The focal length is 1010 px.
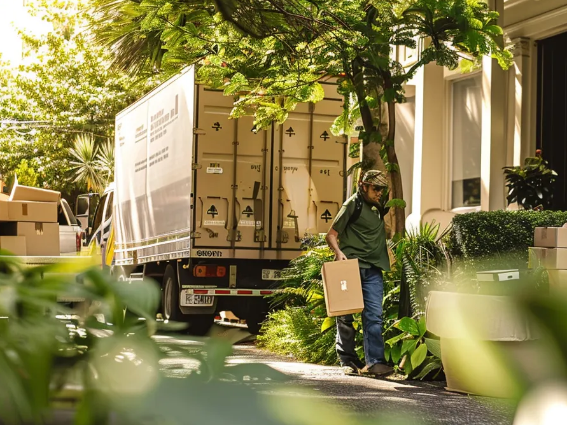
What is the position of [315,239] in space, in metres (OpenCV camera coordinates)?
(0.34, 0.29, 10.71)

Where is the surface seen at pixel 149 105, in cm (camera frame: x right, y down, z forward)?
(-185, -147, 1402)

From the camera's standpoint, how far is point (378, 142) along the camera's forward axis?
904cm

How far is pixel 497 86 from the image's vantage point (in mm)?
13809

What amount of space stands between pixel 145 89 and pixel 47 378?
26761 mm

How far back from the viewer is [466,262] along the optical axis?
8435mm

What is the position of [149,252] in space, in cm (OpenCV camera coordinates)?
(-181, 54, 1368)

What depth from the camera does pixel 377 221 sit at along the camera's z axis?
7953 mm

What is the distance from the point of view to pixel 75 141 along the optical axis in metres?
34.7

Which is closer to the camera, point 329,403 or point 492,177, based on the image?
point 329,403

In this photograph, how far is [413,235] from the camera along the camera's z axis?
9105mm

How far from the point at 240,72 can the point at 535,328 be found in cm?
840

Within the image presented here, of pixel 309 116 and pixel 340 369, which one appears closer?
pixel 340 369

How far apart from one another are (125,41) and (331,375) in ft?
22.4

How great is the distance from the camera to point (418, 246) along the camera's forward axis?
8.40 m

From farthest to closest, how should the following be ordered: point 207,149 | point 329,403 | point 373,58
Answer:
point 207,149, point 373,58, point 329,403

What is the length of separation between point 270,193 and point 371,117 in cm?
322

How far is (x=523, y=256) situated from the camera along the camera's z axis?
9539 mm

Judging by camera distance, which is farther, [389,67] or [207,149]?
[207,149]

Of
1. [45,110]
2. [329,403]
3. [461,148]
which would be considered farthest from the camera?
[45,110]

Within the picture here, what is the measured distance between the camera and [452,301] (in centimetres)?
31

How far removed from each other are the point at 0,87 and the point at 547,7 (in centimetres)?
2549

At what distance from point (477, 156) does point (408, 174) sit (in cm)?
187
